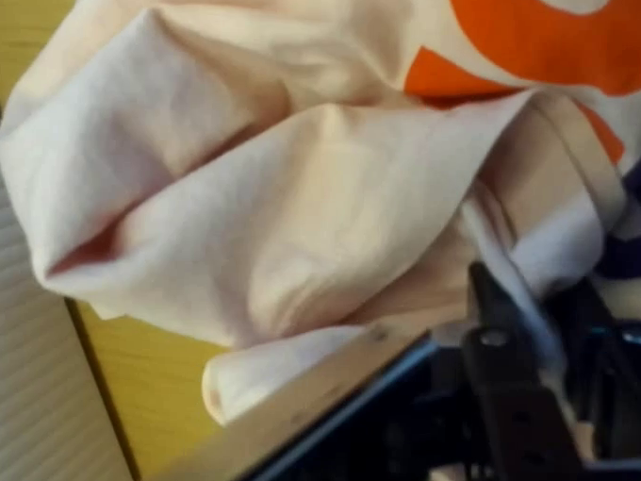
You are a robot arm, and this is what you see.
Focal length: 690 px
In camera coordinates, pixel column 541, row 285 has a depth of 14.5 cm.
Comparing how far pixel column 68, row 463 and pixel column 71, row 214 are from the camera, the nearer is pixel column 71, row 214.
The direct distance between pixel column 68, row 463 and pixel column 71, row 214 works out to 12.2 cm.
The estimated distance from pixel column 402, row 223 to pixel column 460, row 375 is 4.1 cm.
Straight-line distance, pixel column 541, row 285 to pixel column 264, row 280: 6.3 cm.
